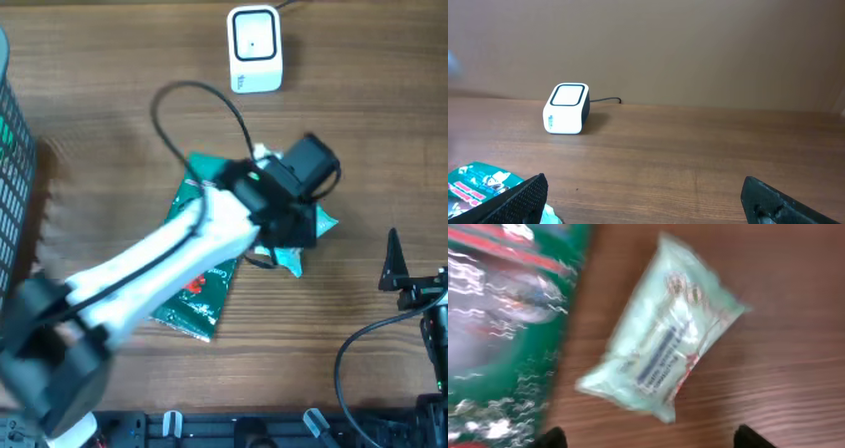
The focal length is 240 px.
how far left right up down to get on the pale mint packet at 662,333
Give it in centimetres. Round it. Answer in a sentence. -> In its own frame, the gripper should go toward the pale mint packet at 662,333 by 1 centimeter to the right and 1 centimeter up.
Estimate how much forward motion is left before the fingertips draw even with the pale mint packet at 662,333. Give it in centimetres. Round it. Answer in a sentence. -> For the fingertips to be even with the pale mint packet at 662,333, the arm must advance 9 centimeters.
